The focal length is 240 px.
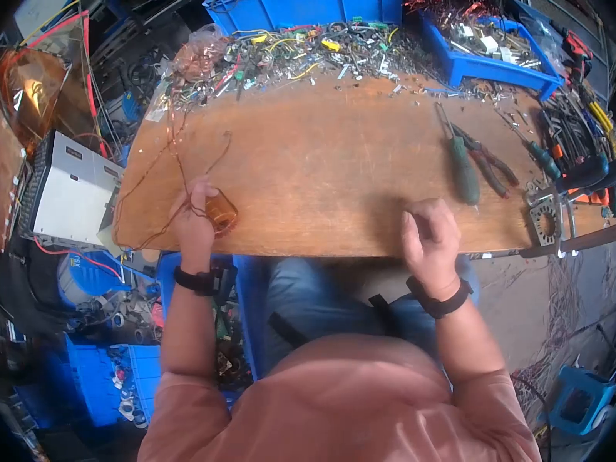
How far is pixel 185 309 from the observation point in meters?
0.296

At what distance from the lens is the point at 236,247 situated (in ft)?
1.244

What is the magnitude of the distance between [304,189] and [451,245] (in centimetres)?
23.3

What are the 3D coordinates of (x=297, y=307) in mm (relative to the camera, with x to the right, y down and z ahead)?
(-24, 170, 513)

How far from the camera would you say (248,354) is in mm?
656

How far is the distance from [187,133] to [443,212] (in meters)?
0.528

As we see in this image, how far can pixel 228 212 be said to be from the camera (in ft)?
1.129

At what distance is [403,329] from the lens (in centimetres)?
37.8

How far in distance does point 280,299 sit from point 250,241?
0.746 ft

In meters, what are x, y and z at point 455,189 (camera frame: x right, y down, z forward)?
(0.228, -0.063, 0.311)

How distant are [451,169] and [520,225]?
0.161m

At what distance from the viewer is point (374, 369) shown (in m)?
0.258

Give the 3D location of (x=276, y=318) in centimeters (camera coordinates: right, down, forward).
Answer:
(-7.0, 19.5, 49.9)

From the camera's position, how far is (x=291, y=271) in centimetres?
60.1

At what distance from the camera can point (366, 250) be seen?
334 mm

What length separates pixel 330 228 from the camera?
13.75 inches
